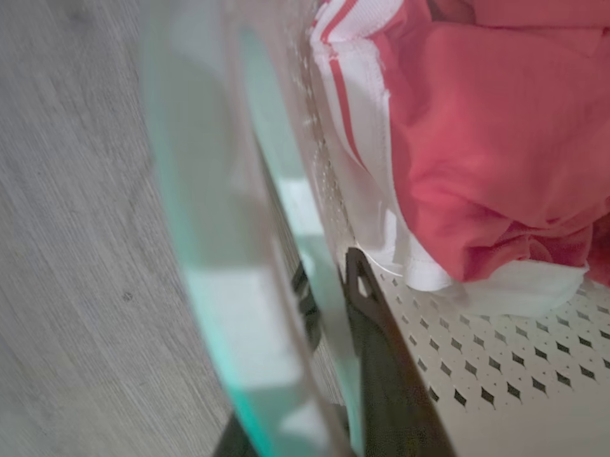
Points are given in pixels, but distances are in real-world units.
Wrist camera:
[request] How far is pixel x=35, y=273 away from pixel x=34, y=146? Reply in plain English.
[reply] The 3D distance between pixel x=35, y=273 and pixel x=34, y=146 comes to 13.0 cm.
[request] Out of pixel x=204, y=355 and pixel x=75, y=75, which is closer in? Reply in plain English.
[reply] Out of pixel x=204, y=355 and pixel x=75, y=75, closest to the camera is pixel x=75, y=75.
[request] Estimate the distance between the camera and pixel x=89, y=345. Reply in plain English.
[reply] From the lens, pixel x=89, y=345 is about 36.5 cm away.
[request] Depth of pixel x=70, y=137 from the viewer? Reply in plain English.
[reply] From the lens, pixel x=70, y=137 is about 30.6 cm away.
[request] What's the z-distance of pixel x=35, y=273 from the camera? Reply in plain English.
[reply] By my estimate, pixel x=35, y=273 is 34.2 cm from the camera.
